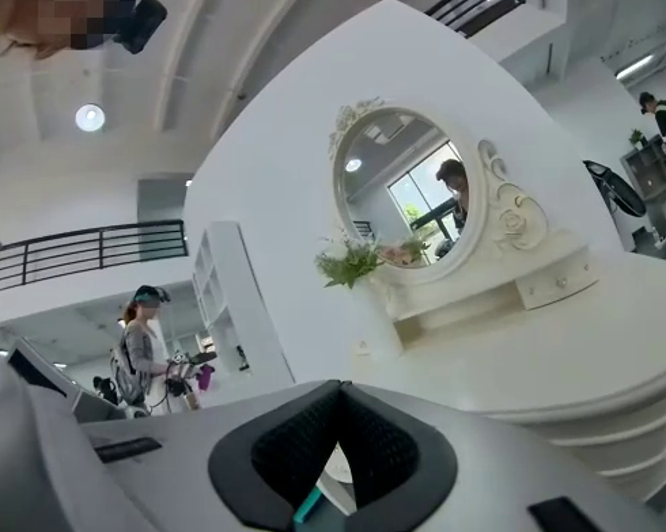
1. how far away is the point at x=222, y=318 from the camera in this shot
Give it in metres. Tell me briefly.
Looks like 1.55 metres.
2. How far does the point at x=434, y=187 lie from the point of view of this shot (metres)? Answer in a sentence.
I'd estimate 0.56 metres.
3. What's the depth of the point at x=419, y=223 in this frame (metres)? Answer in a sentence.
That's 0.61 metres.
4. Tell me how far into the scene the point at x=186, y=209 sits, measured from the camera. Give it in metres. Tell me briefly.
Estimated at 3.18 metres.
